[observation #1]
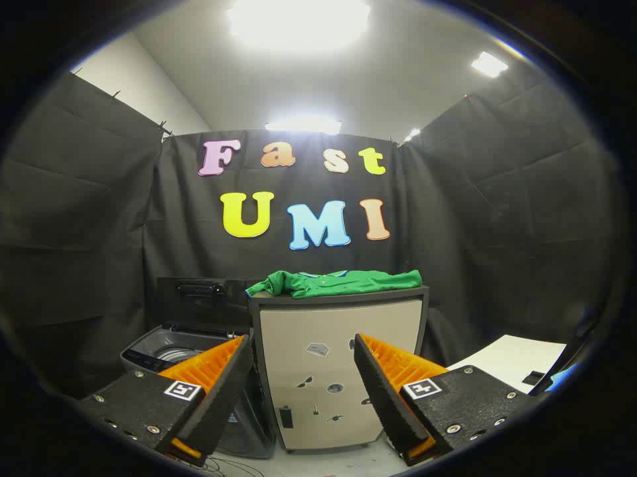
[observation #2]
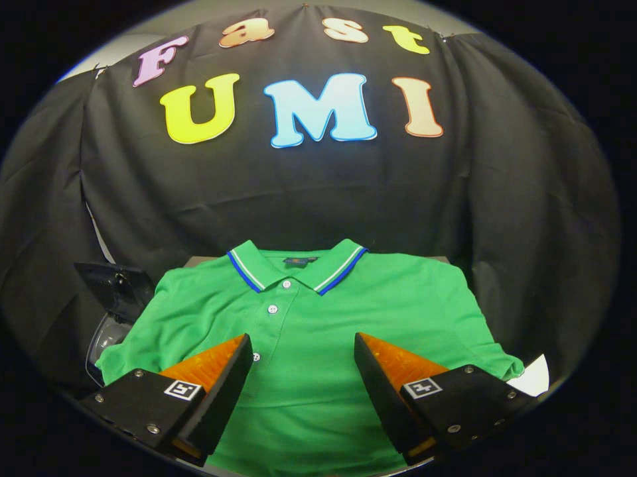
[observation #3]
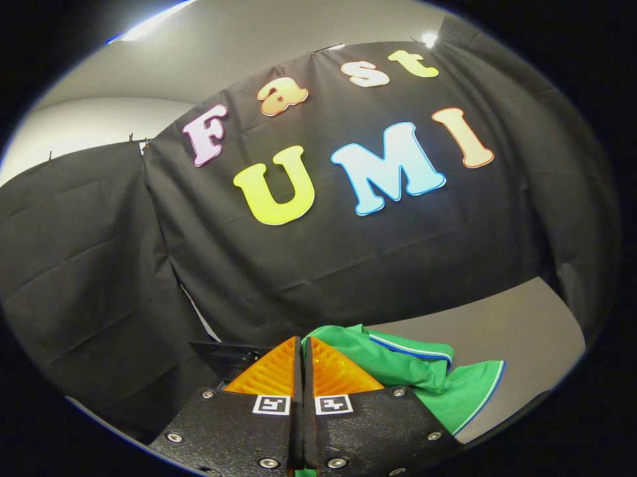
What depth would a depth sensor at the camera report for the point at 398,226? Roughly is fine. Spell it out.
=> Seventy-six centimetres
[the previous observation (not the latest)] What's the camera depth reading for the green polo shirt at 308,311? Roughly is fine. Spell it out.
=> Nineteen centimetres
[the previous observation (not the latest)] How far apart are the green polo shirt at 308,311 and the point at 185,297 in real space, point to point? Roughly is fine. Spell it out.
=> Fourteen centimetres
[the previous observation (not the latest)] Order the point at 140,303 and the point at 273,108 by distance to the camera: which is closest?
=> The point at 140,303
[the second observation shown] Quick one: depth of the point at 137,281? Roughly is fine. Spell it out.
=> Twenty-nine centimetres
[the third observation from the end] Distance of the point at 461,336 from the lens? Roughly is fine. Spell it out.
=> Eighty-four centimetres
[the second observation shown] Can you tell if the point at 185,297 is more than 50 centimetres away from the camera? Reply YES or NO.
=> NO
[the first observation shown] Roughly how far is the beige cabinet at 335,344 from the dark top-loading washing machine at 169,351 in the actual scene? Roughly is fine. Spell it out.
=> Fifty-nine centimetres
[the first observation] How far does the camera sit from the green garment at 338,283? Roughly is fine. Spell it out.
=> Forty-three centimetres
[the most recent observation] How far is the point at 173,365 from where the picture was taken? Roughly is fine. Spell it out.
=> Sixty-five centimetres
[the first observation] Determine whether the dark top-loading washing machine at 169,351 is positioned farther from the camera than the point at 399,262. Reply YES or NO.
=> NO
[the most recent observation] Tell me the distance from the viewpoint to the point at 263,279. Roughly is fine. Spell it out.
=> Eighty-seven centimetres
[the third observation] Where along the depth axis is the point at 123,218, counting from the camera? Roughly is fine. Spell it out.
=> Seventy-three centimetres
